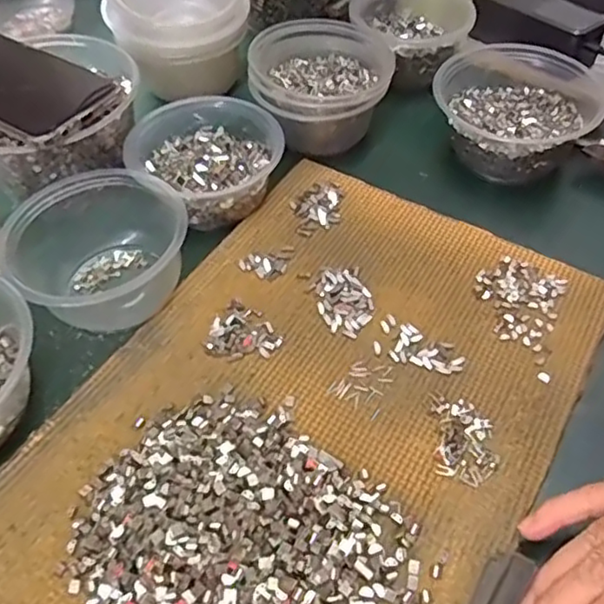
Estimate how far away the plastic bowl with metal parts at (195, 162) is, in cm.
48.6
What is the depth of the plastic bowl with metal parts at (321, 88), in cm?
53.2
